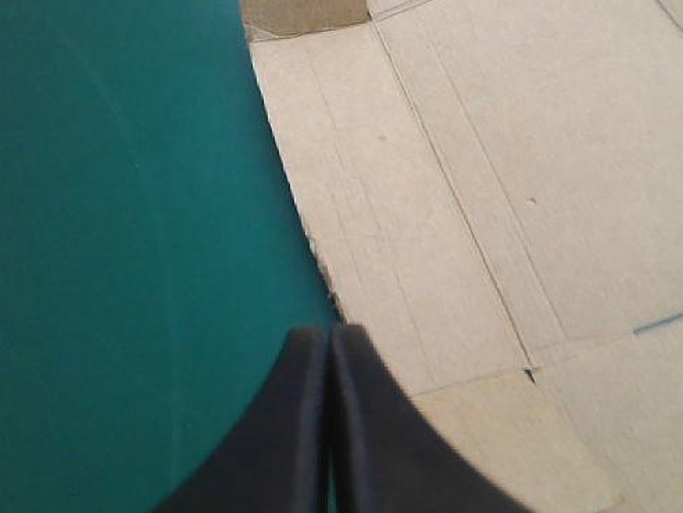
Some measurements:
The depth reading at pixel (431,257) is 41.3 centimeters.
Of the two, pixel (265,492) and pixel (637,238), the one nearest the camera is pixel (265,492).
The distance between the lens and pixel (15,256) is 47.0 centimeters.
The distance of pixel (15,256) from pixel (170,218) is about 11.3 centimeters.
